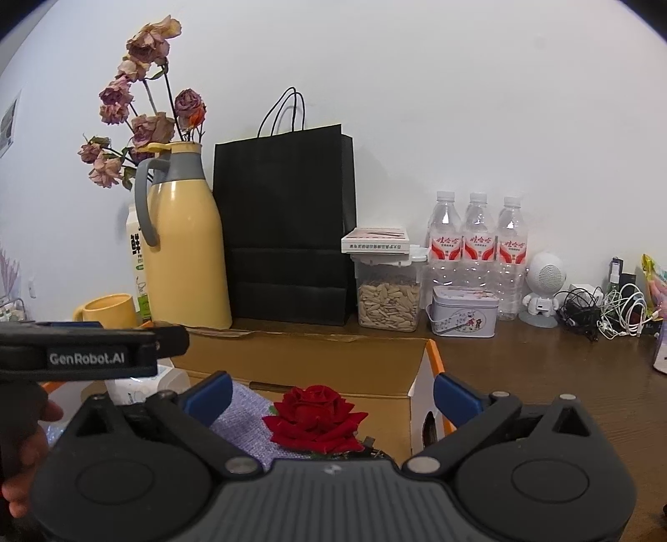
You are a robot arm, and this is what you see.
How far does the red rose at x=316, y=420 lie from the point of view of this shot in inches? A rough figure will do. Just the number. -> 6
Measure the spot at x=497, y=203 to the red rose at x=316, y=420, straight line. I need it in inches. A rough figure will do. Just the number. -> 21
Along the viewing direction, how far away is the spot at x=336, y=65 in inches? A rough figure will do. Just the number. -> 19
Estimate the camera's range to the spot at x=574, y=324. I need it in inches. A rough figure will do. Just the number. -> 18
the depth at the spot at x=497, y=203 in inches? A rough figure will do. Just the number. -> 20
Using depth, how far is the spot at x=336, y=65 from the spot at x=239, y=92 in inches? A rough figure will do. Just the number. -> 9
